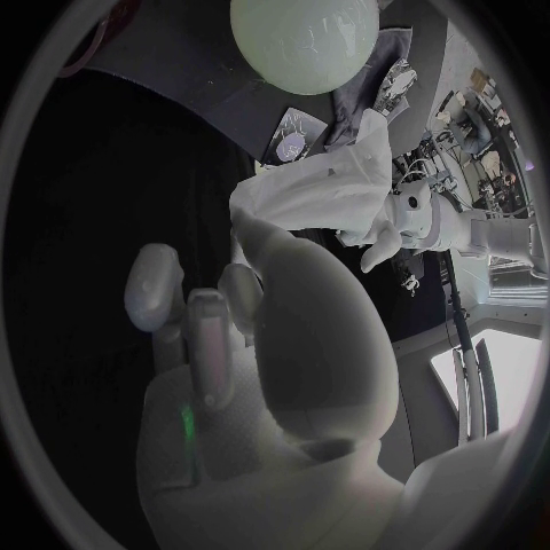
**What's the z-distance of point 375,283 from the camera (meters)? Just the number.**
2.157

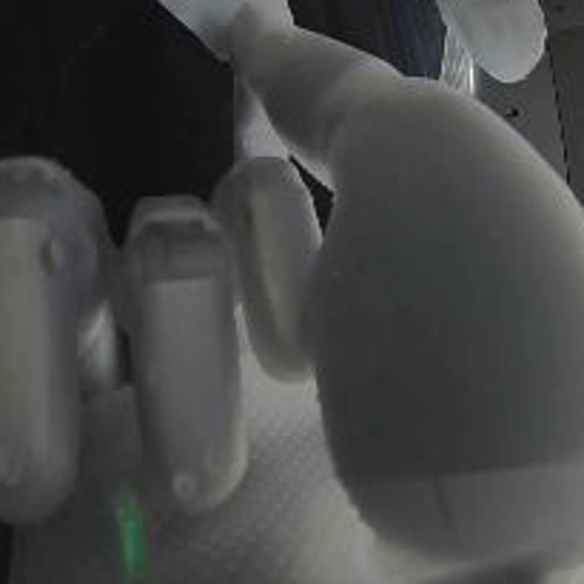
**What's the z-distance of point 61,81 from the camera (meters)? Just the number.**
0.408

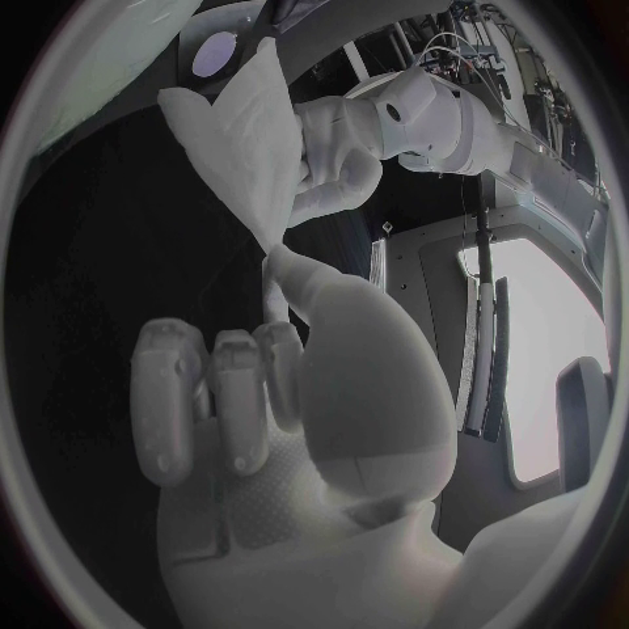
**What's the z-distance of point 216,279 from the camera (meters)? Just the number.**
0.551

